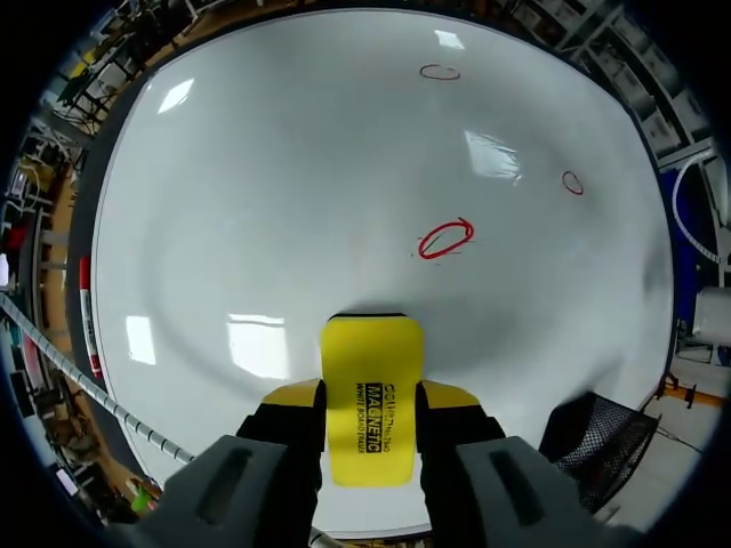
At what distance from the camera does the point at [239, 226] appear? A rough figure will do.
Approximately 13 cm.

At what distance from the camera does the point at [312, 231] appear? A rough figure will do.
Approximately 14 cm.

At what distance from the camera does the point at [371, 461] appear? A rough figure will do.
Approximately 10 cm.

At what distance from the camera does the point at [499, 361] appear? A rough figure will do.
Approximately 14 cm.

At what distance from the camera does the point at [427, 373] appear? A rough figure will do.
Approximately 14 cm.

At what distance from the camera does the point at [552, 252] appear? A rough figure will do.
Approximately 14 cm.

